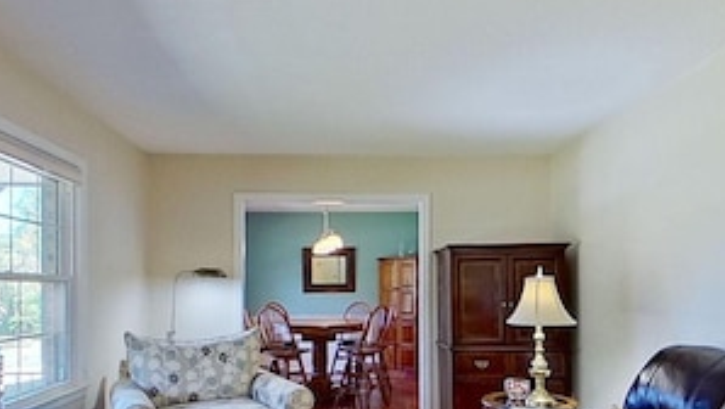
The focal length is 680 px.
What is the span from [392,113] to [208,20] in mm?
1612

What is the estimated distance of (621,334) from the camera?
4.13m

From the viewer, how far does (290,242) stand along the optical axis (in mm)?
9248

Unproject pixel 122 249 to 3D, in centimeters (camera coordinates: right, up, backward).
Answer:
(-165, -32, -468)

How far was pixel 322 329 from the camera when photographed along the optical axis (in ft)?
23.2

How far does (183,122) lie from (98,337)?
4.73 feet

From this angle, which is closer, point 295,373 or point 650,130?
point 650,130

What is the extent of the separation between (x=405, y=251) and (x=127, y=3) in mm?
6919

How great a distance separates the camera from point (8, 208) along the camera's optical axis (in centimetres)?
332

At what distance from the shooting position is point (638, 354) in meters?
3.88

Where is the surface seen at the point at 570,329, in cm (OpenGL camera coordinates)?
(150, -92, -490)

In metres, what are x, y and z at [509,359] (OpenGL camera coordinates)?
(1.05, -1.11, -4.80)

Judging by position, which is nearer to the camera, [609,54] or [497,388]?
[609,54]

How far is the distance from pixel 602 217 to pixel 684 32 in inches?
68.6

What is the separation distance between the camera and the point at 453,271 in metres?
4.94

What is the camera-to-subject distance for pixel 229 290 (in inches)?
208

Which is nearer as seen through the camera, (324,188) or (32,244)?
(32,244)

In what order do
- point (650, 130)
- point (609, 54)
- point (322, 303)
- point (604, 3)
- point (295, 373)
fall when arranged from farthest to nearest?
point (322, 303) > point (295, 373) > point (650, 130) > point (609, 54) > point (604, 3)

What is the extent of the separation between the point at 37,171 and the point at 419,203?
9.45ft

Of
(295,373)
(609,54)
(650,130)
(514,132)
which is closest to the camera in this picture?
(609,54)

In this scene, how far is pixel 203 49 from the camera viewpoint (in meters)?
3.12

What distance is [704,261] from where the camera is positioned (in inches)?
127

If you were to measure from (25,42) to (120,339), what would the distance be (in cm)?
228
